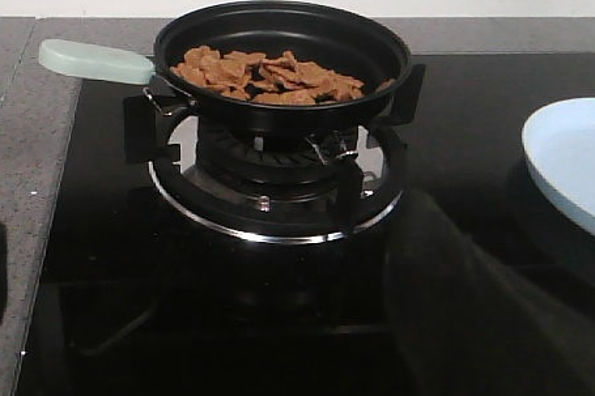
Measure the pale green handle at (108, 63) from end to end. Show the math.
Real span ≈ 6.2 cm
Edges: (40, 53), (154, 71)
Span in pixels = sqrt((154 - 40)^2 + (71 - 53)^2) = 115 px
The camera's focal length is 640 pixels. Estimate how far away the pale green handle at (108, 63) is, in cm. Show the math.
Depth = focal length * real span / span in pixels = 640 * 6.2 / 115 = 34.5 cm
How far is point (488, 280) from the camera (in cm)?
8.3
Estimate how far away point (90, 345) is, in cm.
31.8
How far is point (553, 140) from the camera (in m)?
0.474
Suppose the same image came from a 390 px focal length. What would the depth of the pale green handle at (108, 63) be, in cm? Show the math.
Depth = focal length * real span / span in pixels = 390 * 6.2 / 115 = 21.0 cm
